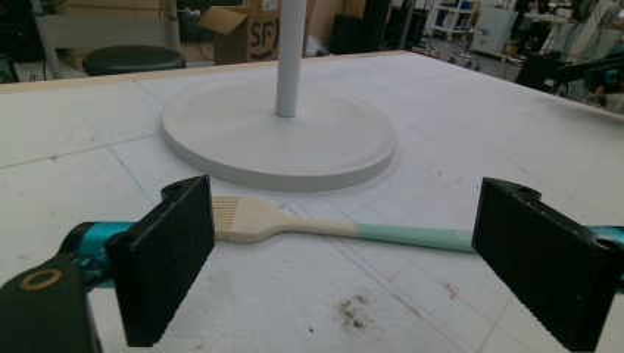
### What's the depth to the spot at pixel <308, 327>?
5.3 inches.

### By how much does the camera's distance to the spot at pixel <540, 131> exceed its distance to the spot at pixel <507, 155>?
3.0 inches.

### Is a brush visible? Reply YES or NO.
YES.

